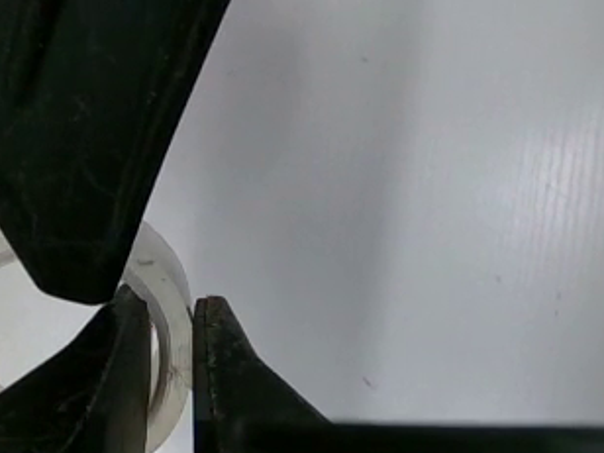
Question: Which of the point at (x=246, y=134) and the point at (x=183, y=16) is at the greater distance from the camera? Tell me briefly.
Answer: I'd go with the point at (x=246, y=134).

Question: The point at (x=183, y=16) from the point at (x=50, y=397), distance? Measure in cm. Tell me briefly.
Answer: It comes to 5.4 centimetres.

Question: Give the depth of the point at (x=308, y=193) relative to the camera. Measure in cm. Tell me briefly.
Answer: About 34.9 centimetres.

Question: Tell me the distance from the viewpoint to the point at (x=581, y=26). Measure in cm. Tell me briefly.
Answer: Maybe 37.4 centimetres.

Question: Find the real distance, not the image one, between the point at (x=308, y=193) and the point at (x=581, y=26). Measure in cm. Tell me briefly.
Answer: Looks like 15.0 centimetres.

